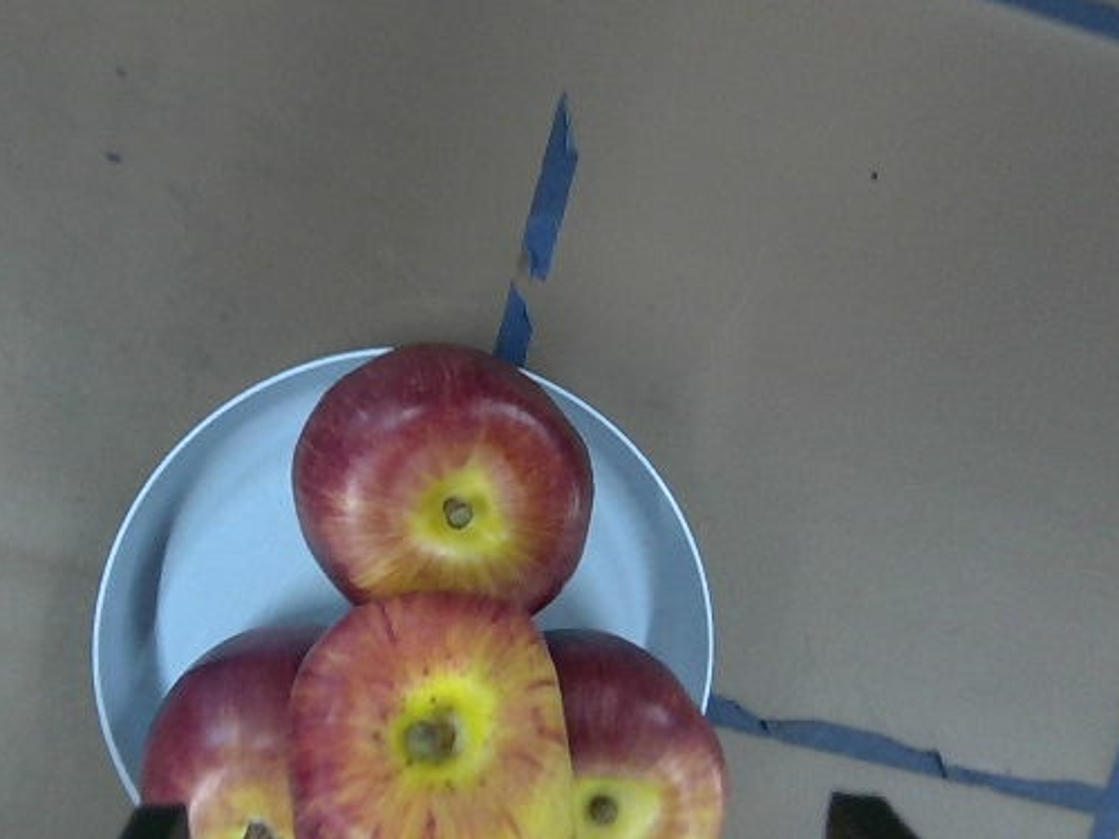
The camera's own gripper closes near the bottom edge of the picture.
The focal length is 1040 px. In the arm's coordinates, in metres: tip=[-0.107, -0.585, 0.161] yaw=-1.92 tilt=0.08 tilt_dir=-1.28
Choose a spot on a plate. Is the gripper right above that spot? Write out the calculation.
Plate: pixel (209, 560)
Where the gripper would land: (469, 717)
Gap right in the image ≈ -0.069 m
Gap up in the image ≈ 0.018 m
Image right, in the arm's axes = (cos(yaw), sin(yaw)) = (cos(-1.92), sin(-1.92)) = (-0.342, -0.940)
Image up, in the arm's axes = (-sin(yaw), cos(yaw)) = (0.940, -0.342)
Move = gap right × image right + gap up × image up = -0.069 × (-0.342, -0.940) + 0.018 × (0.940, -0.342) = (0.041, 0.059) m
Goal = tip + move = (-0.107, -0.585) + (0.041, 0.059) = (-0.066, -0.526) m
Length of the move = √(0.041² + 0.059²) = 0.072 m
Lined up (within 0.02 m)? 0.072 ≥ 0.02, so no
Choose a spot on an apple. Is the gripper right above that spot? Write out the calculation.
Apple: pixel (444, 475)
Where the gripper would land: (469, 717)
Gap right in the image ≈ -0.002 m
Gap up in the image ≈ 0.047 m
Image right, in the arm's axes = (cos(yaw), sin(yaw)) = (cos(-1.92), sin(-1.92)) = (-0.342, -0.940)
Image up, in the arm's axes = (-sin(yaw), cos(yaw)) = (0.940, -0.342)
Move = gap right × image right + gap up × image up = -0.002 × (-0.342, -0.940) + 0.047 × (0.940, -0.342) = (0.045, -0.014) m
Goal = tip + move = (-0.107, -0.585) + (0.045, -0.014) = (-0.062, -0.599) m
Length of the move = √(0.045² + (-0.014)²) = 0.047 m
Lined up (within 0.02 m)? 0.047 ≥ 0.02, so no
